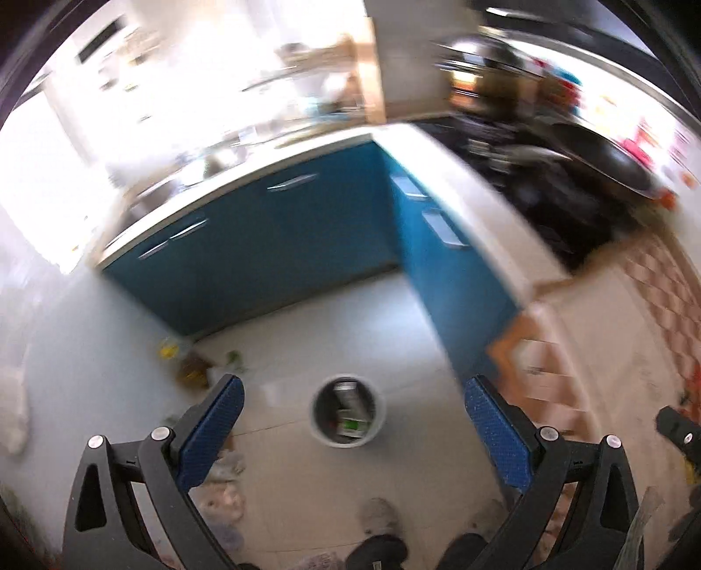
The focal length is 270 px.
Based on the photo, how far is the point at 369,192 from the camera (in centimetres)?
94.0

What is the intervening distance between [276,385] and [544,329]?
109.6 centimetres

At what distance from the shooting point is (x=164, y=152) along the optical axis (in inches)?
35.30

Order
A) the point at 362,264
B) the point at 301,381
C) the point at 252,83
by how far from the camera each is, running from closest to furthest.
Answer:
the point at 252,83 < the point at 301,381 < the point at 362,264

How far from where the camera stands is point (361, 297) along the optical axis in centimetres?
130.5

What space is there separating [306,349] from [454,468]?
83.2 cm

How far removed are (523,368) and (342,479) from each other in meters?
0.830

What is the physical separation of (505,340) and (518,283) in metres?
0.123

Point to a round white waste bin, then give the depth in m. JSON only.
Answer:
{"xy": [349, 411], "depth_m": 0.932}

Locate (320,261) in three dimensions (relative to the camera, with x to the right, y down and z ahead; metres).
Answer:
(-0.137, -0.145, 1.165)

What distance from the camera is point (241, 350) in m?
1.279

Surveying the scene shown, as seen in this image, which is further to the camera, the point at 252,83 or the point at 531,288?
the point at 252,83

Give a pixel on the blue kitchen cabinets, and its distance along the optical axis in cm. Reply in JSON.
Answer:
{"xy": [271, 245], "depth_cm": 100.9}

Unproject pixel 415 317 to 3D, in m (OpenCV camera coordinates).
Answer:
(0.291, 0.103, 1.187)

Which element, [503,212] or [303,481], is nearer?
[503,212]

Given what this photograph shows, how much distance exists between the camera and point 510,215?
0.418 m

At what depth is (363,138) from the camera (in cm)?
75.4

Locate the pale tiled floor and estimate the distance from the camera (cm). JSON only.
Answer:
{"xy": [306, 324], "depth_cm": 128.6}

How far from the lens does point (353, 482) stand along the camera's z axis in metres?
0.842

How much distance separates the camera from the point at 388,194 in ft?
3.172
